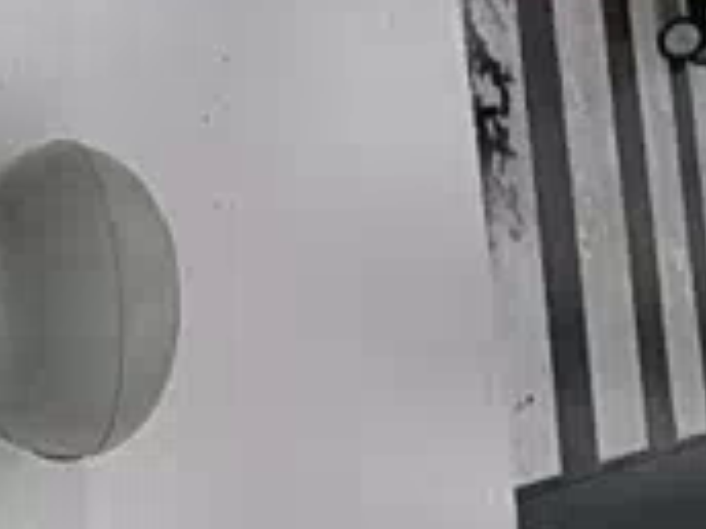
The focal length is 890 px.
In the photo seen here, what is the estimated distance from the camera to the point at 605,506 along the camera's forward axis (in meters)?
2.957

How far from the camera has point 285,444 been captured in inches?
12.79

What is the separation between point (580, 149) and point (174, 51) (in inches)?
118.80

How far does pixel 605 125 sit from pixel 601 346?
34.15 inches

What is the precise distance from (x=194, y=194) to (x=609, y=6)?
3.690 m

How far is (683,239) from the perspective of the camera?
13.798 feet

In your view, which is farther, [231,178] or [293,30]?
[293,30]

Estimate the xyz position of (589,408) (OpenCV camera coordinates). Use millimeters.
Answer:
(715, 452, 2924)

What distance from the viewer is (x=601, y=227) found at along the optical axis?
3262 millimetres

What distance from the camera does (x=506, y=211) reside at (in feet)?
8.442

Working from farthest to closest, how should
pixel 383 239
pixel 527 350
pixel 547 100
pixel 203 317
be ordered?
pixel 547 100
pixel 527 350
pixel 383 239
pixel 203 317

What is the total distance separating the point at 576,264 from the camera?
2996 mm

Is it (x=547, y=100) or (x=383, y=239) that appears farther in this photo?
(x=547, y=100)

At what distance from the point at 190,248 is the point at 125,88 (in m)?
0.056

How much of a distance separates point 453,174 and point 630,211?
3253mm

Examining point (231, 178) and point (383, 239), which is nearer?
point (231, 178)

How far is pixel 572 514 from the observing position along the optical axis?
270.1 cm

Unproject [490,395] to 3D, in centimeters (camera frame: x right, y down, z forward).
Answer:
(6.8, 6.8, 47.6)

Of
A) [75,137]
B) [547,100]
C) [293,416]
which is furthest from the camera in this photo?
[547,100]

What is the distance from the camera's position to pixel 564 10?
3.247m

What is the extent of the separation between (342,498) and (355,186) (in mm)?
130

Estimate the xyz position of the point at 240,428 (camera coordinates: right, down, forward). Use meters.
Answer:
(-0.039, 0.057, 0.304)

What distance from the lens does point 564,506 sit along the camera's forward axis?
8.745 feet
